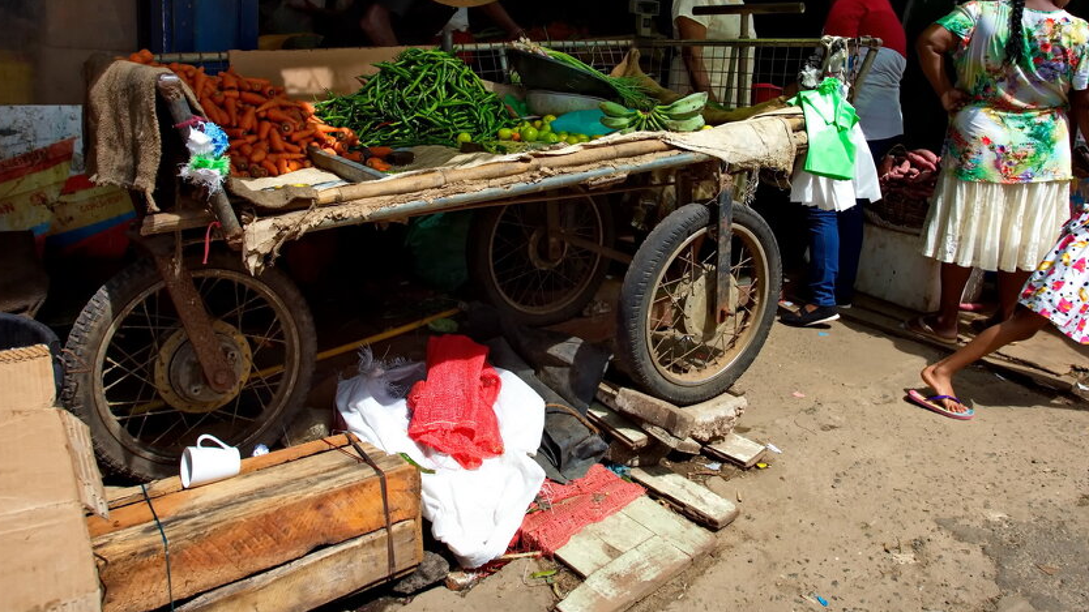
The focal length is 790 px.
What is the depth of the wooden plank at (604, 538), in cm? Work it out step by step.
Endpoints: (565, 565), (636, 520)
Actual size ~ 29.0 cm
Apparent size = sqrt((636 - 565)**2 + (565 - 520)**2) = 84 px
Depth = focal length * actual size / apparent size = 790 * 29.0 / 84 = 272.7 cm
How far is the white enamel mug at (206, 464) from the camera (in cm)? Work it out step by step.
Endpoints: (179, 462), (241, 462)
Actual size ~ 18.7 cm
Apparent size = 241 - 179 = 62 px
Depth = focal length * actual size / apparent size = 790 * 18.7 / 62 = 238.3 cm
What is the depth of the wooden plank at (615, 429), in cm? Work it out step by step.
Endpoints: (588, 407), (648, 446)
Actual size ~ 29.9 cm
Apparent size = sqrt((648 - 588)**2 + (446 - 407)**2) = 72 px
Depth = focal length * actual size / apparent size = 790 * 29.9 / 72 = 328.1 cm
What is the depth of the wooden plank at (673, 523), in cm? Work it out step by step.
Endpoints: (631, 502), (710, 550)
Actual size ~ 33.4 cm
Apparent size = sqrt((710 - 631)**2 + (550 - 502)**2) = 92 px
Depth = focal length * actual size / apparent size = 790 * 33.4 / 92 = 286.8 cm
